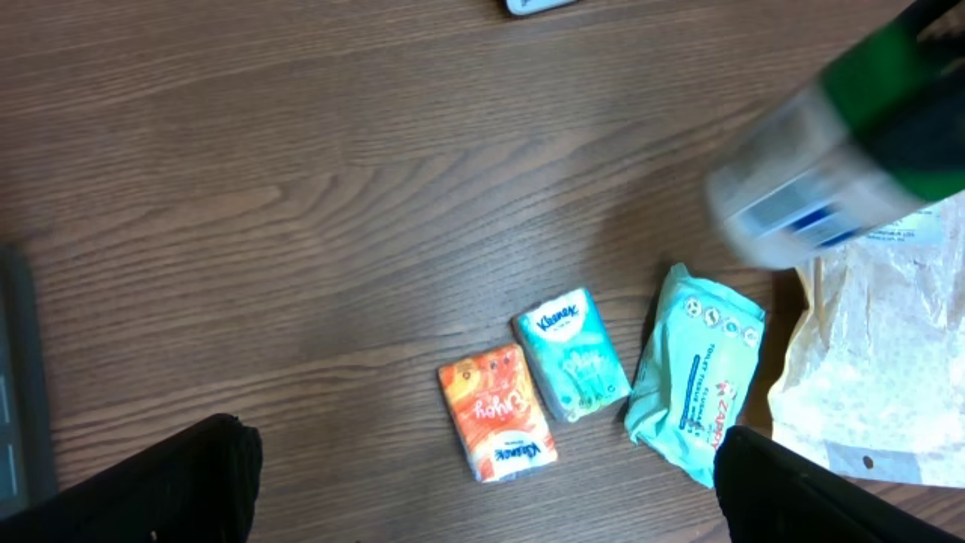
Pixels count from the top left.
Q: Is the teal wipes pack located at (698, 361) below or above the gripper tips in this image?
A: Above
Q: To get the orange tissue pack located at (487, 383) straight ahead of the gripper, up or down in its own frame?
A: Down
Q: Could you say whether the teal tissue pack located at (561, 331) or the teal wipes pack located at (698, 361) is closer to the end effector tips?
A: The teal tissue pack
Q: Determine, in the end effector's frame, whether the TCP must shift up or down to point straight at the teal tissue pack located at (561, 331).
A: Down
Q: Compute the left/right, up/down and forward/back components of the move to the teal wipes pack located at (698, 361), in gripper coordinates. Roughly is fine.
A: Right: 137 millimeters, down: 117 millimeters and forward: 186 millimeters
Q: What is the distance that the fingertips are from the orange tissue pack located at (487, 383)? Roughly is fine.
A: 200 millimeters
